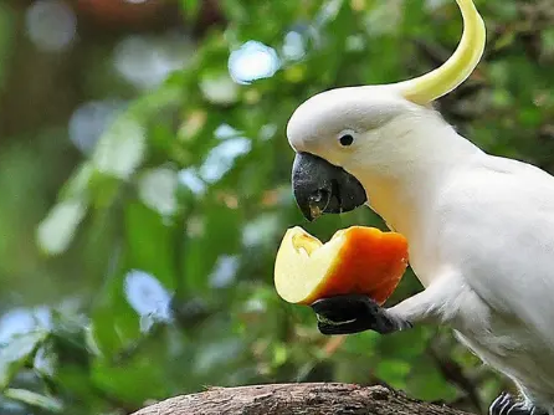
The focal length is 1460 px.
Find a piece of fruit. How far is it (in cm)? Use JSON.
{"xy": [339, 265], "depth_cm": 77.7}
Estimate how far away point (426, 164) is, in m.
0.841
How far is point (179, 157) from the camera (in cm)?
115.0
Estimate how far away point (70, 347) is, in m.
1.015
